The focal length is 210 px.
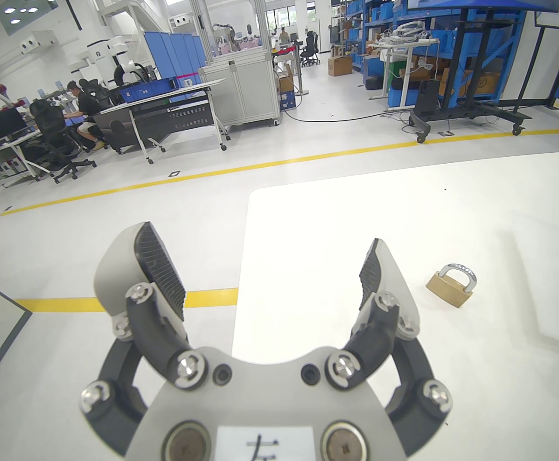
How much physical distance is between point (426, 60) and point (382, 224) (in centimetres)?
330.3

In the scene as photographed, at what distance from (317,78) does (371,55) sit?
62.22 inches

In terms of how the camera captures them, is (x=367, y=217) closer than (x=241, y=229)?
Yes

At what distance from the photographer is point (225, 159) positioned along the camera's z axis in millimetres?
2475

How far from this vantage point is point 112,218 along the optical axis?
2.00 meters

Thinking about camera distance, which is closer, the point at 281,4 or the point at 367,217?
the point at 367,217

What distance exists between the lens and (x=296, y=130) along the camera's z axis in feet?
9.01

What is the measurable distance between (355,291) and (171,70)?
24.853 feet

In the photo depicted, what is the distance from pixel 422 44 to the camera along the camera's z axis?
2.12 metres

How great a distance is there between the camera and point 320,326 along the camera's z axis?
0.906 feet

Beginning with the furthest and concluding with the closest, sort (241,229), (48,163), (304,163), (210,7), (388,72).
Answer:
(48,163), (388,72), (210,7), (304,163), (241,229)

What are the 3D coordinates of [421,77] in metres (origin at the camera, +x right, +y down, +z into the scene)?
(1.842, -1.886, 2.410)

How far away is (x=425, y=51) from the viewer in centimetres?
232.1

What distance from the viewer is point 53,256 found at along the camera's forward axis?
1.72 meters

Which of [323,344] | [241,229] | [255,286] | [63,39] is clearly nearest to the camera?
[323,344]

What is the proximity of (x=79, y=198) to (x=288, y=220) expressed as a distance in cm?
322.2

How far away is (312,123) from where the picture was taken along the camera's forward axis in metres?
2.80

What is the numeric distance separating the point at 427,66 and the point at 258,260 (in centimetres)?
334.9

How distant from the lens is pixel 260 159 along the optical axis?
2.31 m

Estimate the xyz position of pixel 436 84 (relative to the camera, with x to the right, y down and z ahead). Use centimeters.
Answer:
(157.8, -139.5, 185.6)

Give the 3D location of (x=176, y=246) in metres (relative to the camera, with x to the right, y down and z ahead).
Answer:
(-0.709, 0.118, 1.548)

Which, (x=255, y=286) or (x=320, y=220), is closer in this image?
(x=255, y=286)

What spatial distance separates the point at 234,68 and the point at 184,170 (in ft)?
4.84
